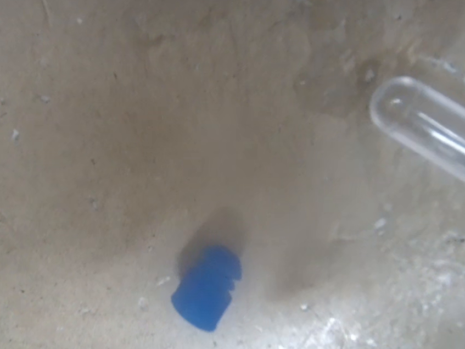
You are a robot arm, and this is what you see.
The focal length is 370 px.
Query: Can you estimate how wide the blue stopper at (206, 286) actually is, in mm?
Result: Just about 15 mm.
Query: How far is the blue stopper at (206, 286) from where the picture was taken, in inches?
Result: That's 4.2 in.
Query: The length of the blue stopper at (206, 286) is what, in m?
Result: My estimate is 0.023 m.
